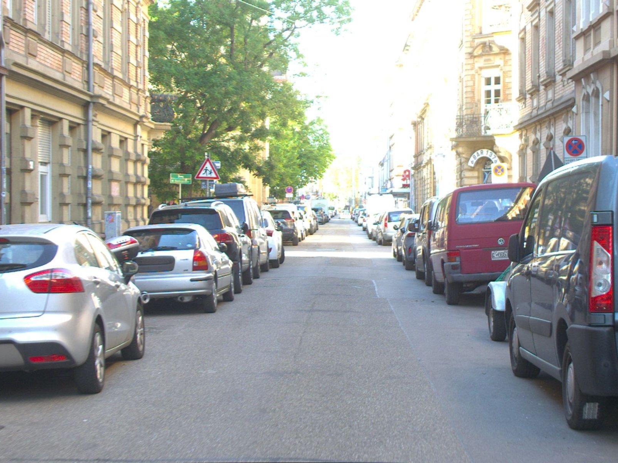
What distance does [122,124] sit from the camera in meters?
35.9

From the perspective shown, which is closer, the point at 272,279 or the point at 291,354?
the point at 291,354

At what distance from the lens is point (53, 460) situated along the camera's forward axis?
8.24 m

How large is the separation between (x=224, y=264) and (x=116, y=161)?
661 inches

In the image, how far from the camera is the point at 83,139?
31.1 meters

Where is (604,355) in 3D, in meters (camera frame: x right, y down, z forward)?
(1.93, 0.80, 8.70)

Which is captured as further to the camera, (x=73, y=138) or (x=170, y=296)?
(x=73, y=138)

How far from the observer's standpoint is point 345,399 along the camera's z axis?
35.5 feet

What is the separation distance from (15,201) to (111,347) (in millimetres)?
13803

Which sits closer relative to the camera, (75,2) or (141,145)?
(75,2)

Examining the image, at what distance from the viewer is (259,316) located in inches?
747

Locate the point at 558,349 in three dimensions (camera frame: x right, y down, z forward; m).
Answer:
(1.88, 0.88, 9.98)

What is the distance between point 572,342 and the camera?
965 cm

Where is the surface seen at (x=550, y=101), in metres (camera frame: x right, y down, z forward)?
(6.87, -3.67, 37.74)

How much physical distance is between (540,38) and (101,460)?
110ft

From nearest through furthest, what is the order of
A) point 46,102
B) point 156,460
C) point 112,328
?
point 156,460 < point 112,328 < point 46,102

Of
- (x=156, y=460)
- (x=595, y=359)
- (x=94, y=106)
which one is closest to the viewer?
(x=156, y=460)

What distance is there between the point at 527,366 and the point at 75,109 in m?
20.1

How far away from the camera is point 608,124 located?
28.9m

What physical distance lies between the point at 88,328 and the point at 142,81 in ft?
94.1

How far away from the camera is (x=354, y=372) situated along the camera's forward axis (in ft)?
41.3

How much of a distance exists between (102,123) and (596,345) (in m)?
25.1

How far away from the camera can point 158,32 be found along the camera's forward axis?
140ft
